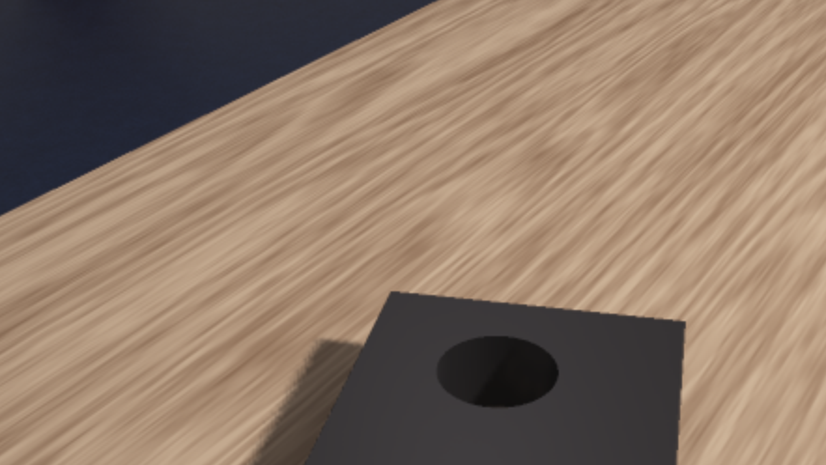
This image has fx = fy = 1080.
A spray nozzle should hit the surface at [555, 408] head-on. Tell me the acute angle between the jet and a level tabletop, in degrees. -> 90
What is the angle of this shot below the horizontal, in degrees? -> 29
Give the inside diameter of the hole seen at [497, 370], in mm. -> 29
